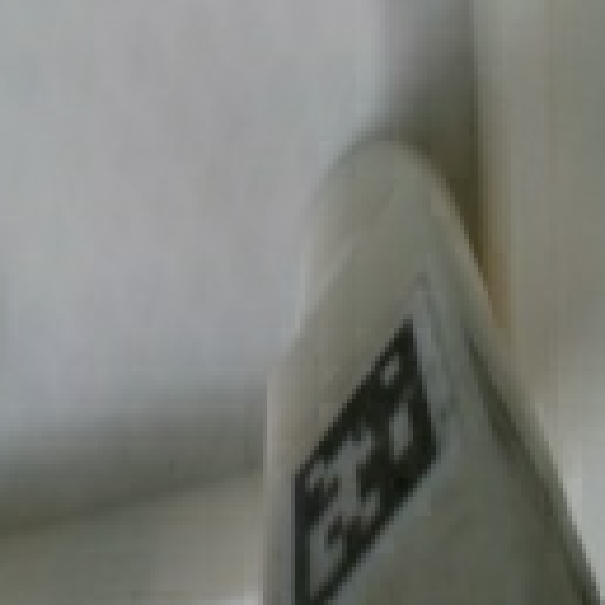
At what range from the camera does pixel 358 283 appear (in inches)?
4.28

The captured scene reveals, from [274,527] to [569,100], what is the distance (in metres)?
0.06

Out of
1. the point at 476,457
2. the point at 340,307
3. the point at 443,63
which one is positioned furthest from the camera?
the point at 443,63

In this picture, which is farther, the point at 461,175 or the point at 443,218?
the point at 461,175

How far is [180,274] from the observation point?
0.14 m

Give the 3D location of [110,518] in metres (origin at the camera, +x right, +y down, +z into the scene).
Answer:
(-0.039, 0.024, 0.150)

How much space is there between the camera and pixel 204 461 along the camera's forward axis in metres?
0.15

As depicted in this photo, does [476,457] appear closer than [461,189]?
Yes

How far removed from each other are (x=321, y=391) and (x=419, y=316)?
0.02 m

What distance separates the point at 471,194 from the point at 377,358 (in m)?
0.05

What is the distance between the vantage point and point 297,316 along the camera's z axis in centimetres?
14.3

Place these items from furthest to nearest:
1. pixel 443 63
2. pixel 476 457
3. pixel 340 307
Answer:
pixel 443 63 → pixel 340 307 → pixel 476 457

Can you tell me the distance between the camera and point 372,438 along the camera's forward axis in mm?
85

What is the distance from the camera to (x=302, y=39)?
0.13 m

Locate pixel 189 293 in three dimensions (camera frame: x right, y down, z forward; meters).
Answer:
(-0.022, -0.001, 0.143)

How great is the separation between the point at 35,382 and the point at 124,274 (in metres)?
0.02

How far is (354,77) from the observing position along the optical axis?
0.13 meters

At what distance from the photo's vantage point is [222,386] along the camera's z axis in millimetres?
147

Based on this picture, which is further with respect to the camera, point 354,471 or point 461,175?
point 461,175

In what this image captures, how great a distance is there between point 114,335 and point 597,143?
0.09 m

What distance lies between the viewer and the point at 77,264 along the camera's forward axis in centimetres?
14.1

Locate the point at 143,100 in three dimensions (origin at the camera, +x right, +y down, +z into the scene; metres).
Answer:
(-0.029, -0.020, 0.135)

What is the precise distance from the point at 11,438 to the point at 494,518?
0.11 metres
